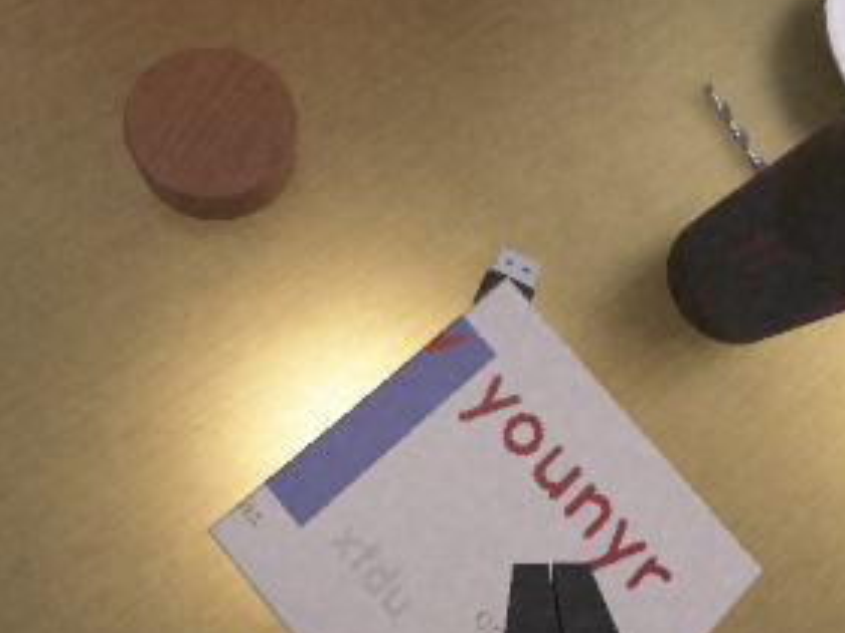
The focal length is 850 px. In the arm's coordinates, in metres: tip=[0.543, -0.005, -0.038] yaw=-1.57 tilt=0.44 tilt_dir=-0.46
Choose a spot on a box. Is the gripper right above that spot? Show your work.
Box: at (451, 519)
Where the gripper would land: (514, 577)
Error right in the picture ~ -0.014 m
Error up in the picture ~ 0.013 m
Picture right, in the arm's axes = (cos(yaw), sin(yaw)) = (cos(-1.57), sin(-1.57)) = (0.001, -1.000)
Picture up, in the arm's axes = (-sin(yaw), cos(yaw)) = (1.000, 0.001)
Move = error right * picture right + error up * picture up = -0.014 * (0.001, -1.000) + 0.013 * (1.000, 0.001) = (0.013, 0.014) m
Goal = tip + move = (0.543, -0.005) + (0.013, 0.014) = (0.556, 0.009) m
Distance to move = sqrt(0.013**2 + 0.014**2) = 0.019 m
Lined up (within 0.02 m)? 0.019 < 0.02, so yes
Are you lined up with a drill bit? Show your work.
Drill bit: at (734, 128)
Where the gripper would land: (514, 577)
Error right in the picture ~ 0.101 m
Error up in the picture ~ 0.146 m
Picture right, in the arm's axes = (cos(yaw), sin(yaw)) = (cos(-1.57), sin(-1.57)) = (0.001, -1.000)
Picture up, in the arm's axes = (-sin(yaw), cos(yaw)) = (1.000, 0.001)
Move = error right * picture right + error up * picture up = 0.101 * (0.001, -1.000) + 0.146 * (1.000, 0.001) = (0.146, -0.101) m
Goal = tip + move = (0.543, -0.005) + (0.146, -0.101) = (0.689, -0.106) m
Distance to move = sqrt(0.146**2 + (-0.101)**2) = 0.178 m
Lined up (within 0.02 m)? 0.178 >= 0.02, so no
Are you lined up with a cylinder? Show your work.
Cylinder: at (212, 134)
Where the gripper would land: (514, 577)
Error right in the picture ~ -0.078 m
Error up in the picture ~ 0.123 m
Picture right, in the arm's axes = (cos(yaw), sin(yaw)) = (cos(-1.57), sin(-1.57)) = (0.001, -1.000)
Picture up, in the arm's axes = (-sin(yaw), cos(yaw)) = (1.000, 0.001)
Move = error right * picture right + error up * picture up = -0.078 * (0.001, -1.000) + 0.123 * (1.000, 0.001) = (0.123, 0.078) m
Goal = tip + move = (0.543, -0.005) + (0.123, 0.078) = (0.666, 0.073) m
Distance to move = sqrt(0.123**2 + 0.078**2) = 0.146 m
Lined up (within 0.02 m)? 0.146 >= 0.02, so no
